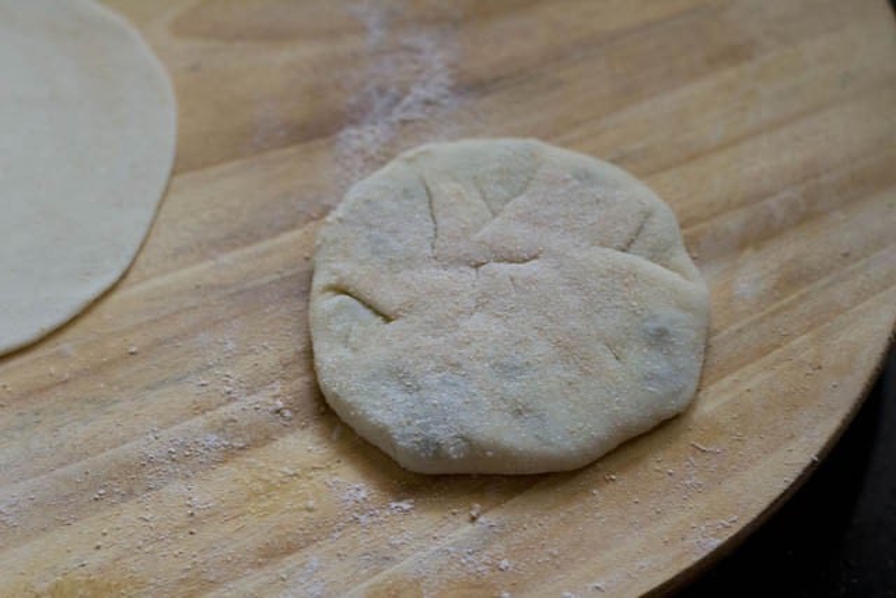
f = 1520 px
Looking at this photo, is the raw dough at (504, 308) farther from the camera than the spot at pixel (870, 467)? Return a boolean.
False
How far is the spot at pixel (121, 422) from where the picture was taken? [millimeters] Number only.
375
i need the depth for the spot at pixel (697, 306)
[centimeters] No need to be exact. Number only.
38
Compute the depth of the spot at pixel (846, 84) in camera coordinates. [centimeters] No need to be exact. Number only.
44
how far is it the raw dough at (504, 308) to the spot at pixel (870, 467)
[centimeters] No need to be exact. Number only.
13
